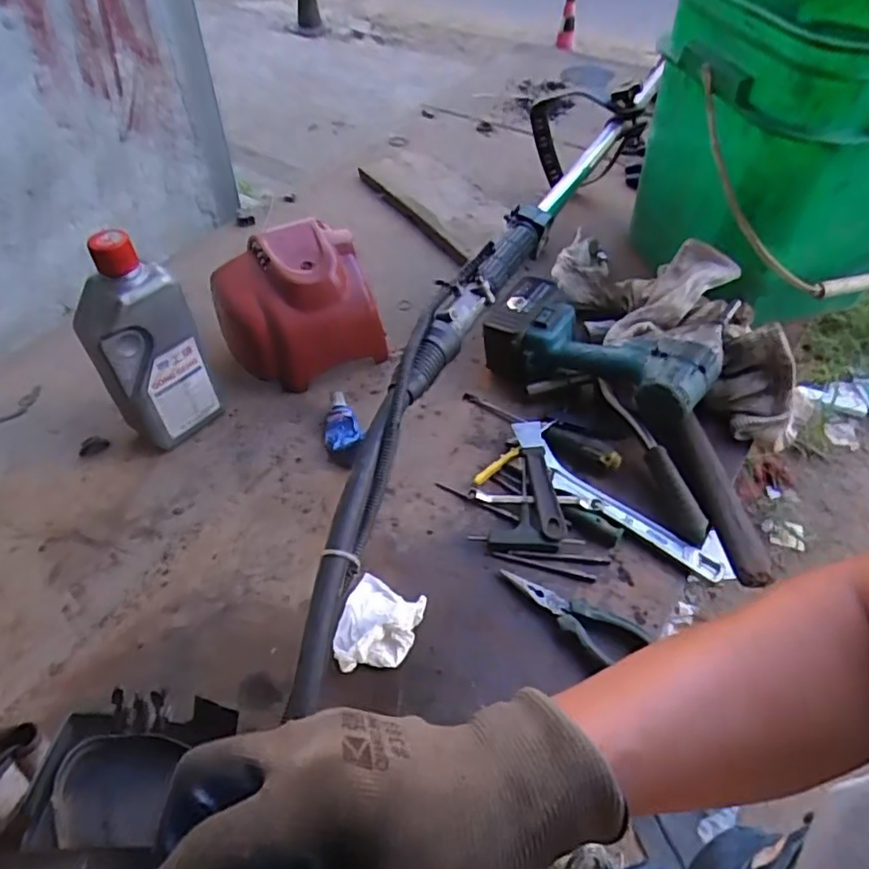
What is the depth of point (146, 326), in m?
0.613
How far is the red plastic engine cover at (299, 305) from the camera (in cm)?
76.1
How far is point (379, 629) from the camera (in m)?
0.545
